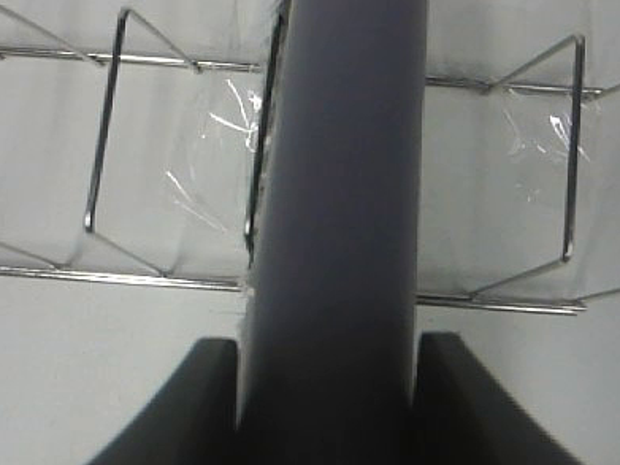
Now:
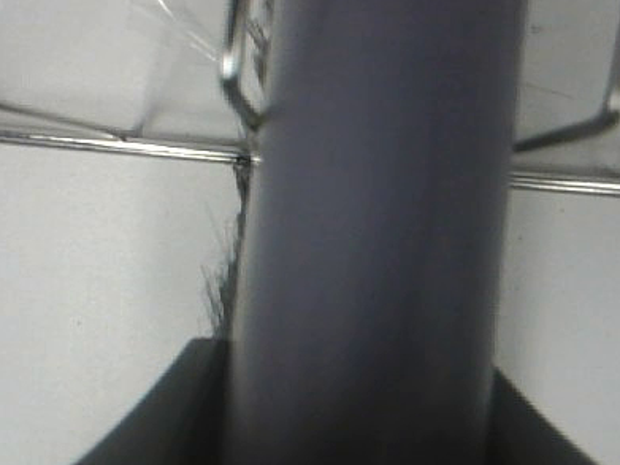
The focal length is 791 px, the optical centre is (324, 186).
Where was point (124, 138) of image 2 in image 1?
[165, 275]
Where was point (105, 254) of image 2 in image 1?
[147, 352]
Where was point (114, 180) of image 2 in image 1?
[155, 303]
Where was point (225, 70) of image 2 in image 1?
[226, 233]
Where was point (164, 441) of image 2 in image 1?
on the gripper
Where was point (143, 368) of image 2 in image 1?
hidden
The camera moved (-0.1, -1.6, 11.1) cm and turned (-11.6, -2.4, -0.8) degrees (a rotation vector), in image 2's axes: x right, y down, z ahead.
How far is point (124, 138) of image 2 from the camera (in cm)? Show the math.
In image 1: (165, 275)
Lens distortion: small
Corrected for the turn = (165, 275) rotated by (11.6, 2.4, 0.8) degrees = (199, 112)
Parallax in x = 199 − 124 = 75 px
Pixels from centre = 199 − 324 = -125 px
Depth = (focal length × move right − pixels from centre × move ahead) ÷ parallax = (791 × (-0.1) − (-125) × 11.1) ÷ 75 = (-79.1 − (-1387.5)) ÷ 75 = 1308.4 ÷ 75 = 17.4 cm
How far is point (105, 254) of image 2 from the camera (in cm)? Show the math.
In image 1: (147, 352)
Lens distortion: small
Corrected for the turn = (147, 352) rotated by (11.6, 2.4, 0.8) degrees = (184, 187)
Parallax in x = 184 − 105 = 79 px
Pixels from centre = 184 − 324 = -140 px
Depth = (focal length × move right − pixels from centre × move ahead) ÷ parallax = (791 × (-0.1) − (-140) × 11.1) ÷ 79 = (-79.1 − (-1554)) ÷ 79 = 1474.9 ÷ 79 = 18.7 cm
